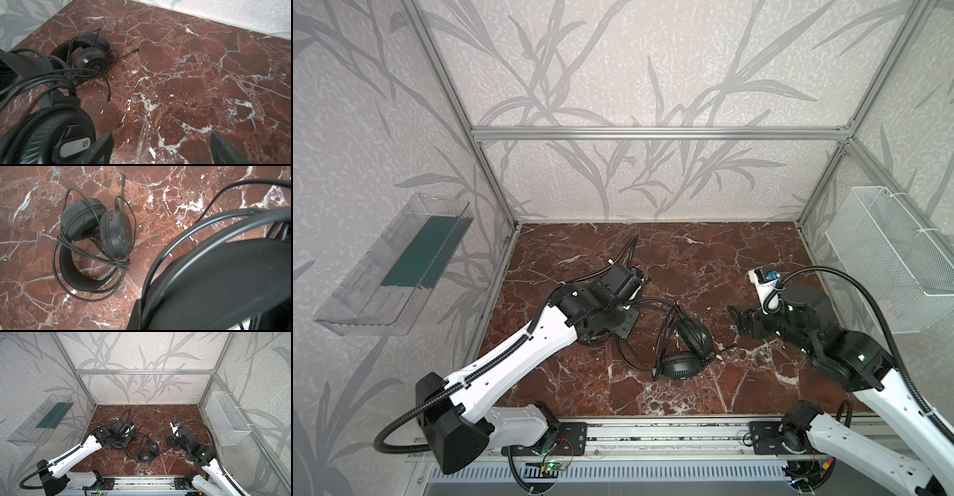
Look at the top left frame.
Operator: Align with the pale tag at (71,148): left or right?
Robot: left
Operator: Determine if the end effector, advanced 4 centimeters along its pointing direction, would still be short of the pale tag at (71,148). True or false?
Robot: false
